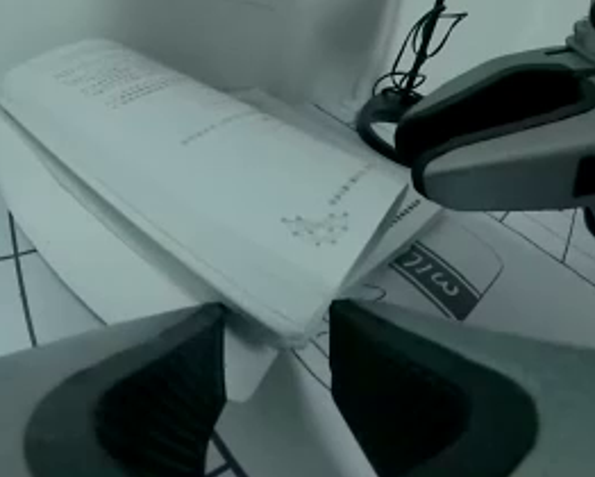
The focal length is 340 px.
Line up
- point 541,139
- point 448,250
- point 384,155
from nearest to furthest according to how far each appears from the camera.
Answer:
point 541,139
point 448,250
point 384,155

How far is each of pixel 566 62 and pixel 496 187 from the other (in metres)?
0.093

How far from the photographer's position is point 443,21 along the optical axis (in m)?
0.493

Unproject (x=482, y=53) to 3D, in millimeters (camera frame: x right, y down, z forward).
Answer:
(481, -437, 724)

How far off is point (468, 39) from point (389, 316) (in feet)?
2.634

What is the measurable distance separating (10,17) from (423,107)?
12.42 inches

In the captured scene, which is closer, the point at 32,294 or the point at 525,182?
the point at 525,182

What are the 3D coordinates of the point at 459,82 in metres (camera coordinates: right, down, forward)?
(0.086, -0.076, 0.156)

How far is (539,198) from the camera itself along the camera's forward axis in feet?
0.378

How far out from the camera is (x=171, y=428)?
0.265 ft

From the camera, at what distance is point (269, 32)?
346 mm

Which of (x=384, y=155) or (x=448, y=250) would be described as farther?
(x=384, y=155)

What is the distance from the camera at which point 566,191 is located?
0.365ft

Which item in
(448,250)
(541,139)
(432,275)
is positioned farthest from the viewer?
(448,250)

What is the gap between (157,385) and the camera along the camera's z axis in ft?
0.241

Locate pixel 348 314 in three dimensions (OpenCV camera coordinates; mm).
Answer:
(14, 21, 97)

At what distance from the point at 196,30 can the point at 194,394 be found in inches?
12.98

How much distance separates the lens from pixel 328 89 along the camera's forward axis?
0.467 metres

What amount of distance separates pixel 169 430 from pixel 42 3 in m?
0.312

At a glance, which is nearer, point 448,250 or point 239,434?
point 239,434

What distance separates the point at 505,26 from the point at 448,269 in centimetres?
87.6

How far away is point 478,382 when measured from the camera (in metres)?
0.056

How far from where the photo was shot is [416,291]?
21.7cm
